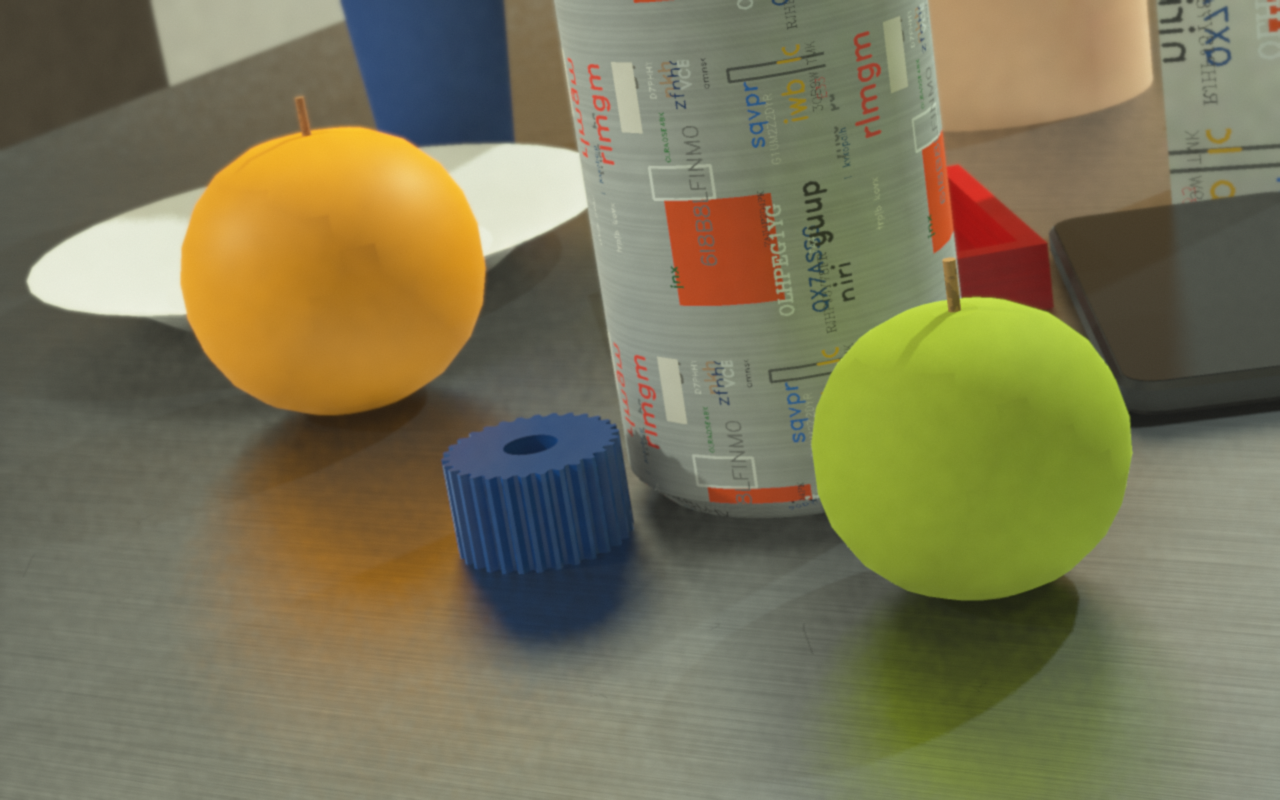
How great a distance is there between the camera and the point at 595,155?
495 mm

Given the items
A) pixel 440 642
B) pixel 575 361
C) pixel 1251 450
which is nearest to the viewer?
pixel 440 642

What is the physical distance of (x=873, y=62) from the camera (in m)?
0.475

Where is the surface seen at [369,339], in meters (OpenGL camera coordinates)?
(-0.068, 0.015, -0.585)

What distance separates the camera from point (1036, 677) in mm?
416

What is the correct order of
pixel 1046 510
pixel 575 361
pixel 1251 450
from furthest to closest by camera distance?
pixel 575 361
pixel 1251 450
pixel 1046 510

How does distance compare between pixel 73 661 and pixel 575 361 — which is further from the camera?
pixel 575 361

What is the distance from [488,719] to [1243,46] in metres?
0.337

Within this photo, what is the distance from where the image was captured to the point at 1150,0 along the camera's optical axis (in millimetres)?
991

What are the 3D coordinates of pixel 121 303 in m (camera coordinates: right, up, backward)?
(-0.162, 0.030, -0.724)

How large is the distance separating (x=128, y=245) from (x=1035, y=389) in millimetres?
441

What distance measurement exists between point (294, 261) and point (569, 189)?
0.195 metres

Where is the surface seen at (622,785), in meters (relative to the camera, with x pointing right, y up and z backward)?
(-0.003, -0.067, -0.402)

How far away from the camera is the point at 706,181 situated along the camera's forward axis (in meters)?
0.476

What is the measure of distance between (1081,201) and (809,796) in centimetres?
36.1

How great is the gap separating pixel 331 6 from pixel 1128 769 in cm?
178.1

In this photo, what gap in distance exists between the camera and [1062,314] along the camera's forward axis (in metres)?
0.608

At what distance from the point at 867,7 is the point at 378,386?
18.6 cm

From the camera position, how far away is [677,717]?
42.3cm

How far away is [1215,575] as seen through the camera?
17.52 inches

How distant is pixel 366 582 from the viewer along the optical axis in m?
0.506

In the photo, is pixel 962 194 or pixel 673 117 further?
pixel 962 194

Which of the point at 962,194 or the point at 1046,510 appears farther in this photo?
the point at 962,194
